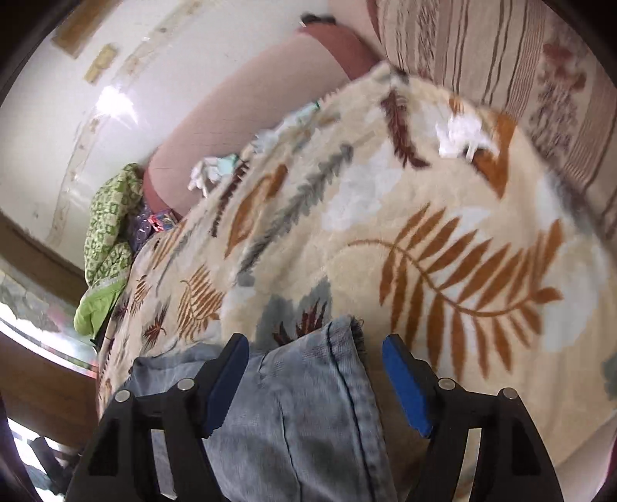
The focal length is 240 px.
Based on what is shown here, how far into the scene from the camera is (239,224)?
1.208ft

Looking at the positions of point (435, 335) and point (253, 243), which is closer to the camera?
point (435, 335)

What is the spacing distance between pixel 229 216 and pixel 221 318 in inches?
9.12

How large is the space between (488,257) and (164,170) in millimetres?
762

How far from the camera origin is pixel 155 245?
2.076 feet

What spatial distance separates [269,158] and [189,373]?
1.308 ft

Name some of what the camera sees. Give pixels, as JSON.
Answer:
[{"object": "pants", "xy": [309, 405]}]

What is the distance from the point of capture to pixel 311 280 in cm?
22.8

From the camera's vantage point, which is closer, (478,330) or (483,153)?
(478,330)

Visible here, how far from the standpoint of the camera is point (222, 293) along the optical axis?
306 mm

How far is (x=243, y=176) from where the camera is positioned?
0.453 meters

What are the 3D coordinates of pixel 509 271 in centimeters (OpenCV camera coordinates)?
(13.5, -0.1, 12.0)

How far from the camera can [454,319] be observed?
136 mm

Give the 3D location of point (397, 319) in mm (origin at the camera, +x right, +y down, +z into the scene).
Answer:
(61, 34, 162)

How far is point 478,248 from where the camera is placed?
0.143 meters

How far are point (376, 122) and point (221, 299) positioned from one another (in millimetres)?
333

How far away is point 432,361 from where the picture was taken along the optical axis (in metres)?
0.134

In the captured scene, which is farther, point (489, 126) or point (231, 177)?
point (231, 177)
